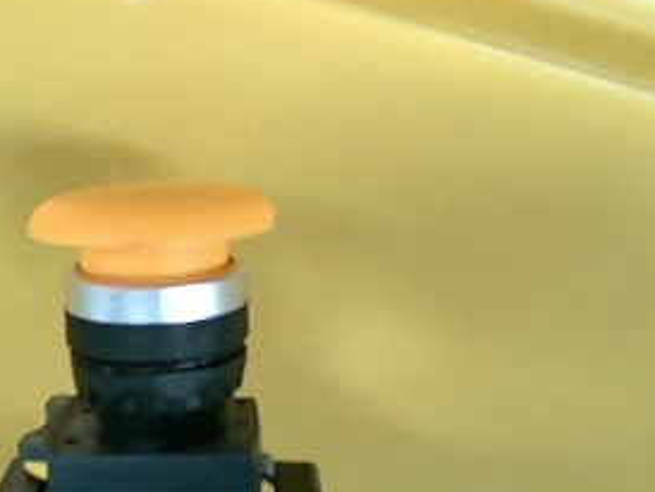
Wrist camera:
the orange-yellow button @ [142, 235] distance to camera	0.138 meters.
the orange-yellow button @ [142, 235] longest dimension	0.034 meters.
